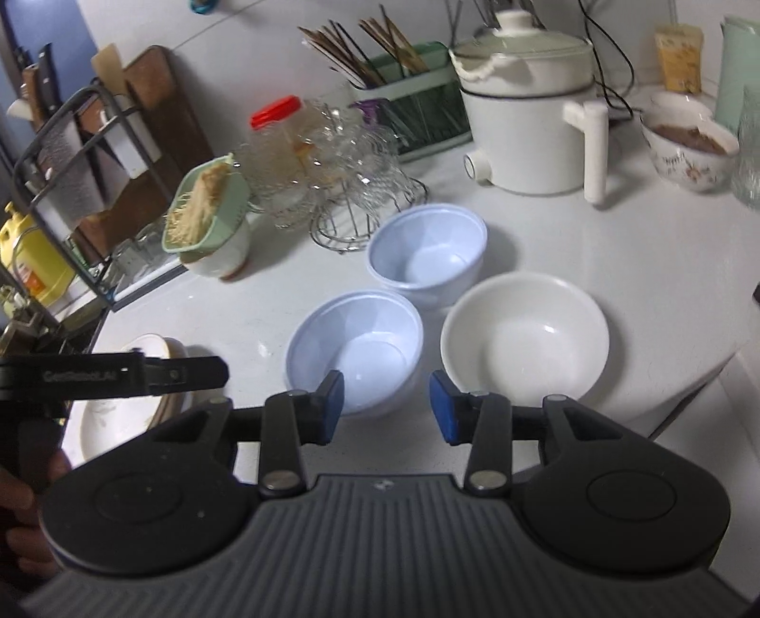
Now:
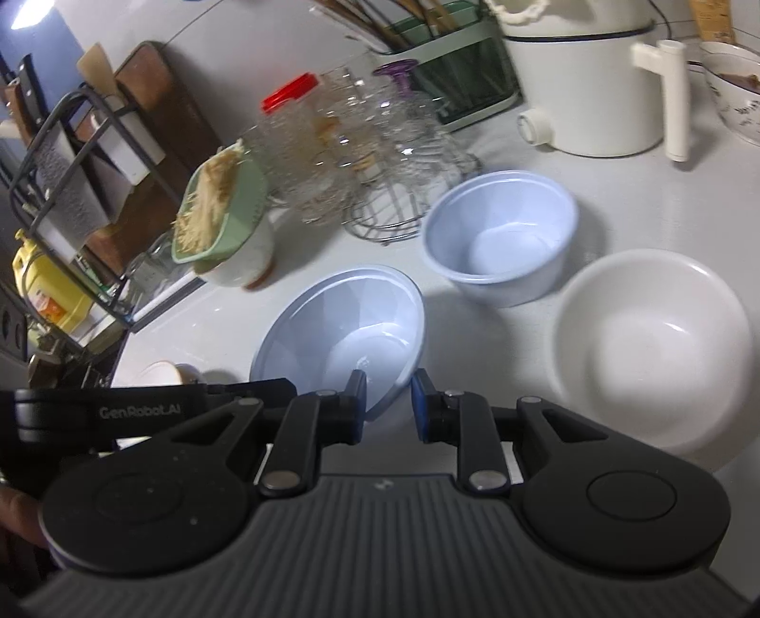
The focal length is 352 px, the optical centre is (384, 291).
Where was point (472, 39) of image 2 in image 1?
[437, 82]
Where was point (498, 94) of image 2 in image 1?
[455, 129]
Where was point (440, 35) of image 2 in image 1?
[409, 76]
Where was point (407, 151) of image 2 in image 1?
[365, 180]
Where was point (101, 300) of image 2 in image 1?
[87, 278]
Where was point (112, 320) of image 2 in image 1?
[91, 298]
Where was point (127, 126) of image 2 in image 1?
[132, 125]
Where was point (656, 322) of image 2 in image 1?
[540, 328]
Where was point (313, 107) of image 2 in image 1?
[295, 130]
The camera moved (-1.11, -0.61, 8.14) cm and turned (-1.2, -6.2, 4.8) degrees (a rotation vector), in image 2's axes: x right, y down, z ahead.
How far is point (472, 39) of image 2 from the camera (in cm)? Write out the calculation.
Match in image 1: (437, 82)
Lens distortion: too large to triangulate
Depth ≈ 36.1 cm
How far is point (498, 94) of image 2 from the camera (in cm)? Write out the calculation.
Match in image 1: (455, 129)
Lens distortion: too large to triangulate
Depth ≈ 42.7 cm
